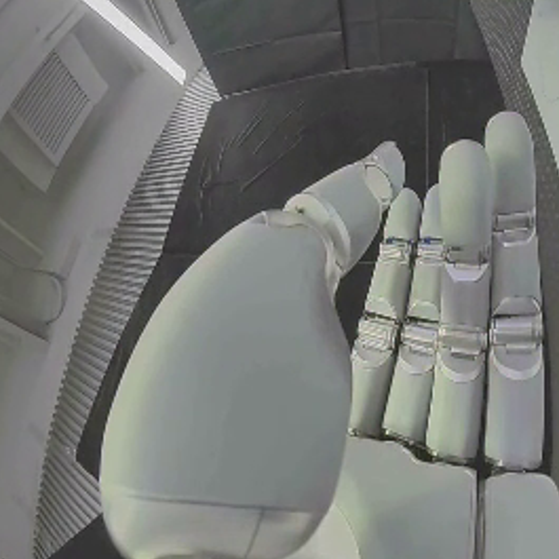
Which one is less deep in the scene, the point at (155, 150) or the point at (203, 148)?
The point at (203, 148).

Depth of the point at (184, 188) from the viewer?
4.2 ft.

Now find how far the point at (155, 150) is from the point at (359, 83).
3.8 ft.

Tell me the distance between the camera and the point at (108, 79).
6.0 ft.

